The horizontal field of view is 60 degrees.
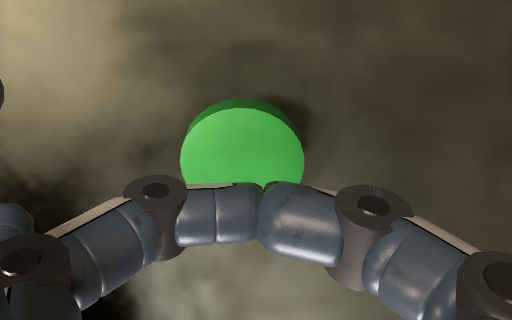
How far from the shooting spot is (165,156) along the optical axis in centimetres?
16.5

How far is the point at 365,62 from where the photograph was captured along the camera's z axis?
14.7cm

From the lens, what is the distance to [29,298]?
0.078 m

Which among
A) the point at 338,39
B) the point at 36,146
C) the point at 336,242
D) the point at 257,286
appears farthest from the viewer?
the point at 257,286

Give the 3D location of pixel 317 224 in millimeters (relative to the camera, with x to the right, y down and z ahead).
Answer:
(15, 15, 107)

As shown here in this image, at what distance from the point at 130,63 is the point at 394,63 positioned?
0.087m

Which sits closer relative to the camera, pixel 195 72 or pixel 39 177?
pixel 195 72

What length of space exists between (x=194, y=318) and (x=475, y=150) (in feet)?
0.467

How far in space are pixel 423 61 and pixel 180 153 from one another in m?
0.090

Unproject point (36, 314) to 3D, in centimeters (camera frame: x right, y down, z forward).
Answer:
(-3.7, 2.6, 7.6)

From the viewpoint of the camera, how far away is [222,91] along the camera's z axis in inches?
5.99

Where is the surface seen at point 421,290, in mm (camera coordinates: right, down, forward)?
(35, 27, 93)

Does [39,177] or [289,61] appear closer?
[289,61]

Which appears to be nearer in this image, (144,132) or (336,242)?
(336,242)

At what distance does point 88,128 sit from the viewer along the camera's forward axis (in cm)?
16.0

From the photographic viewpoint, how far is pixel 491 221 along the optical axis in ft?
0.588

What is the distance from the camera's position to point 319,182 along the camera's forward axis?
0.171 m

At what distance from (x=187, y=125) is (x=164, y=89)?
1.5cm

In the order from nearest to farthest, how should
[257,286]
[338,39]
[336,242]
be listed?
[336,242] → [338,39] → [257,286]

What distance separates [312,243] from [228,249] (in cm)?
8.6

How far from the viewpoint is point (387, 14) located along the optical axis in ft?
0.455

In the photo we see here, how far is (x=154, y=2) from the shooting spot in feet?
0.452

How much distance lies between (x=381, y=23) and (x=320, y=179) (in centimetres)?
6.0
